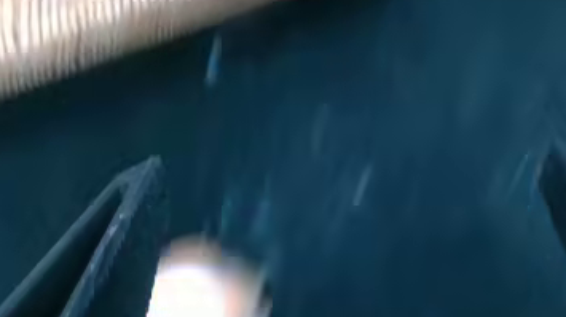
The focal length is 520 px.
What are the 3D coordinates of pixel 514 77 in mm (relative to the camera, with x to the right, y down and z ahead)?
(120, -42, 262)

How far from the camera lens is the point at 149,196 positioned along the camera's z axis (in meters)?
0.119

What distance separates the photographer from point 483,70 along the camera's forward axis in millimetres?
259

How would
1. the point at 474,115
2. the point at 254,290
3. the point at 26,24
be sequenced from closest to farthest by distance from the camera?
the point at 26,24
the point at 254,290
the point at 474,115

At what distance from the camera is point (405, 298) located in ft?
0.845

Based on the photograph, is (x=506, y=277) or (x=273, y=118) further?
(x=506, y=277)

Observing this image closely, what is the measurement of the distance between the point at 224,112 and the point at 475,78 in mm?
128

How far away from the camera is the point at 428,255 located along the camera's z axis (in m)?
0.259

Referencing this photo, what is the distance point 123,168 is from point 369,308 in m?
0.135

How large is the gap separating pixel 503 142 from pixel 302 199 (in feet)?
0.364

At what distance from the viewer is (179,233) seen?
0.235m

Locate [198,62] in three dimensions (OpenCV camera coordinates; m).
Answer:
(-0.037, -0.042, 0.232)

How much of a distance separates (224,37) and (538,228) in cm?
19.2

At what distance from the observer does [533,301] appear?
27.2 cm

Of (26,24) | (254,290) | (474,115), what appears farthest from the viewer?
(474,115)

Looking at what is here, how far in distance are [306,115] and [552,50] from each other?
0.138 meters

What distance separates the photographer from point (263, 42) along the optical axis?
0.237 metres

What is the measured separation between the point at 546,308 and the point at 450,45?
0.154 meters

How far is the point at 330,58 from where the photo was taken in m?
0.244

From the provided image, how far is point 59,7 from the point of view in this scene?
0.705 feet

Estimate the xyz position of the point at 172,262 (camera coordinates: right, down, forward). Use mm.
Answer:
(-46, 44, 220)

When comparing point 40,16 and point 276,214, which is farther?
point 276,214

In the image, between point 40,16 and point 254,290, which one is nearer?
point 40,16
